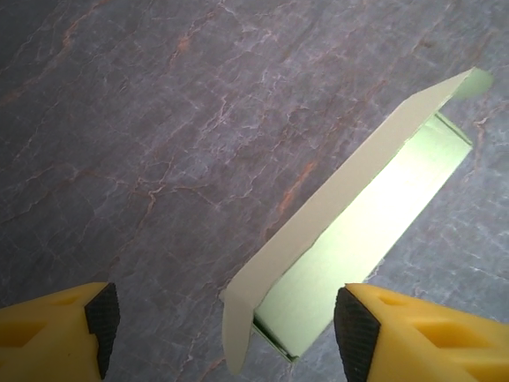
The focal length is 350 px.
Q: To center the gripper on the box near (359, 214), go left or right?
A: right
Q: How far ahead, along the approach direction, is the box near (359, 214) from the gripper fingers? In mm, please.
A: 75
